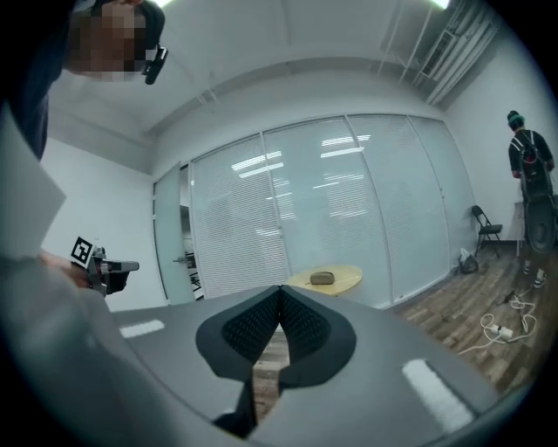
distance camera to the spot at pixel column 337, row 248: 132 cm
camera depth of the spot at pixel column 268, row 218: 145 cm
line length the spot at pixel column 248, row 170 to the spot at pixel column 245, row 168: 5 cm
